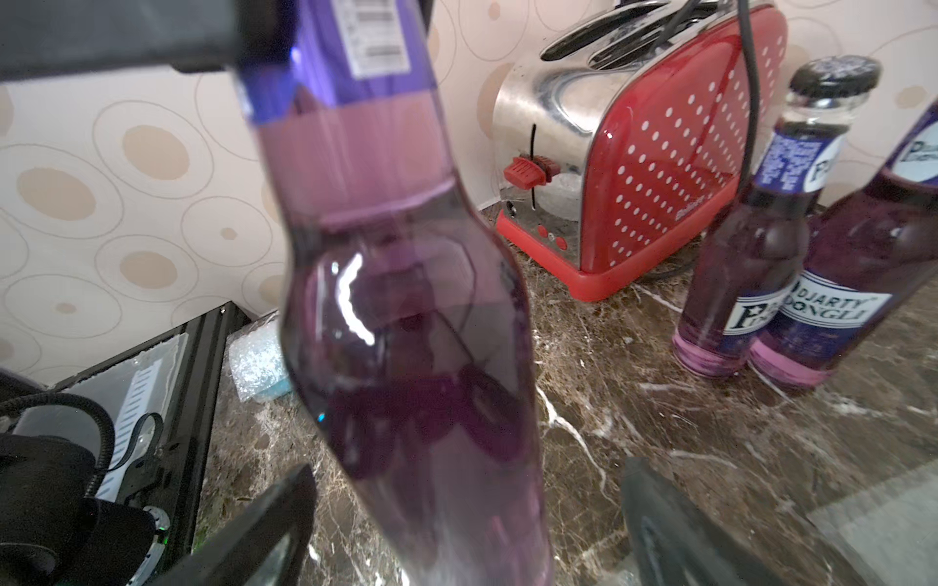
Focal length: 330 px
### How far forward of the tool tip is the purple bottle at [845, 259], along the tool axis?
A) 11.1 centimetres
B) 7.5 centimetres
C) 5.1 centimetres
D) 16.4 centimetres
A

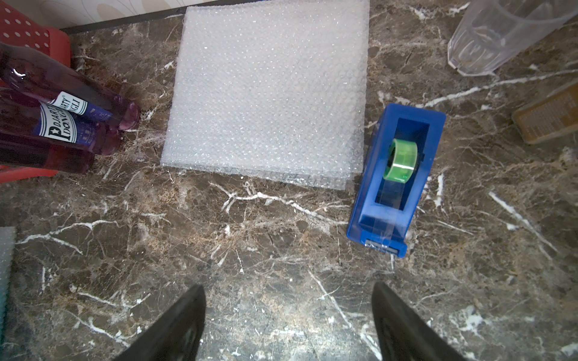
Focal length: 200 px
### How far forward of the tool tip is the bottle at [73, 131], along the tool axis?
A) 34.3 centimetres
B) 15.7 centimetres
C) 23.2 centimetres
C

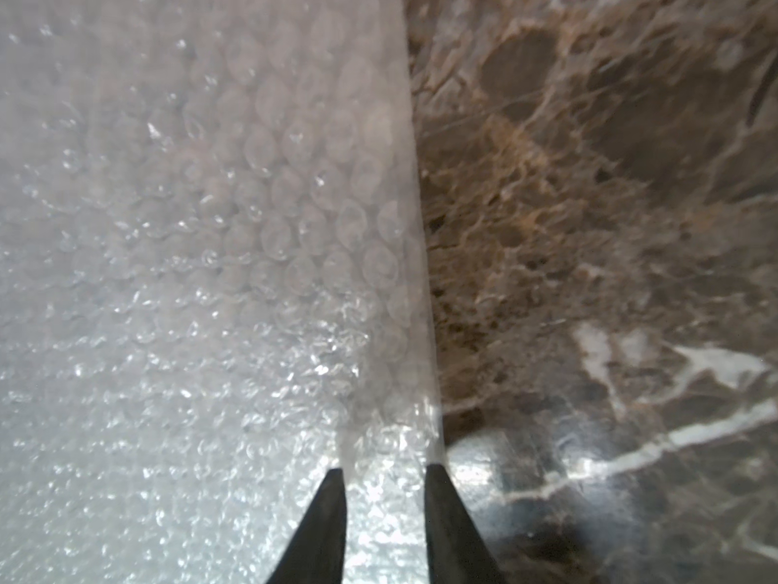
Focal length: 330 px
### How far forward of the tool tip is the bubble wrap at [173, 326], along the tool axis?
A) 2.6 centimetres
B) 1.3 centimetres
A

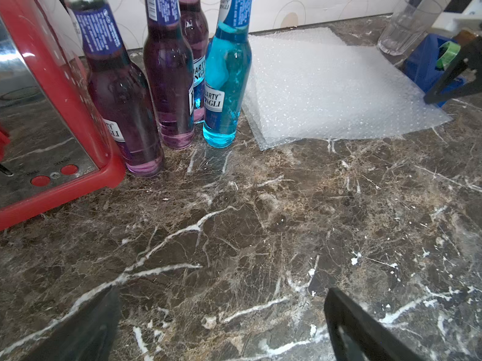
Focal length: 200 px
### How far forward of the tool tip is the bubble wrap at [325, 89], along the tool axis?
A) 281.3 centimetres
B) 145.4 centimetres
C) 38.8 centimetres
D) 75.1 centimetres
C

